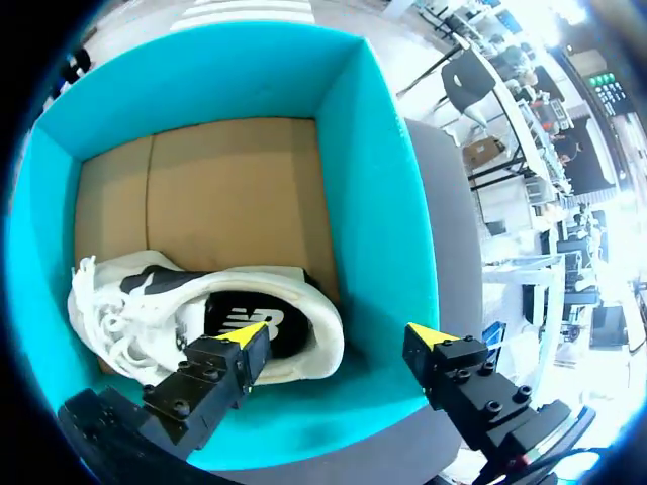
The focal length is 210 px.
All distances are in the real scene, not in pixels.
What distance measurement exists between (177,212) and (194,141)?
8.3 cm

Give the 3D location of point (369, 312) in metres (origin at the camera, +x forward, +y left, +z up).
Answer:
(0.185, -0.028, -0.058)

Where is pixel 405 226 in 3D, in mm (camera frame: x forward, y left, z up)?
(130, -43, 14)

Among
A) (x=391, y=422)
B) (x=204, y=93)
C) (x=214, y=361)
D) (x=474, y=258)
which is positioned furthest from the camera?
(x=474, y=258)

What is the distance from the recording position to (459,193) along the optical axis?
13.79 inches

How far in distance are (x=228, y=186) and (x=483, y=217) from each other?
6.922ft

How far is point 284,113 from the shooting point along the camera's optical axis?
21.3 centimetres

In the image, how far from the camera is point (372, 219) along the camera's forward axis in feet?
0.534

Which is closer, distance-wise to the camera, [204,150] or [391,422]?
[391,422]

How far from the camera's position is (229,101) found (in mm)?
164

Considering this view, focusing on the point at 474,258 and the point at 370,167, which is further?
the point at 474,258

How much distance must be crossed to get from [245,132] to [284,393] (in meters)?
0.269

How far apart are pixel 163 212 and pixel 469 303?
0.493 metres

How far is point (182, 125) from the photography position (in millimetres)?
167

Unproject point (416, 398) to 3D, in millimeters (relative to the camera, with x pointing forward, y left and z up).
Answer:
(117, -56, -107)

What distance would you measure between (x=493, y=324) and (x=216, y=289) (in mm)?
2059

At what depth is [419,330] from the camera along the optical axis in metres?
0.095

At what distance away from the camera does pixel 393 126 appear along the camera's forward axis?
0.121m

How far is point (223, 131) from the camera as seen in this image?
19.2 cm

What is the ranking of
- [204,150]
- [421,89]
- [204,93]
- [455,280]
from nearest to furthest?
[204,93] → [204,150] → [455,280] → [421,89]

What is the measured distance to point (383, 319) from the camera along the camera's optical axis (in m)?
0.165

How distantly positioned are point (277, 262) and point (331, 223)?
2.86 inches

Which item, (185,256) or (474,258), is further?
(474,258)
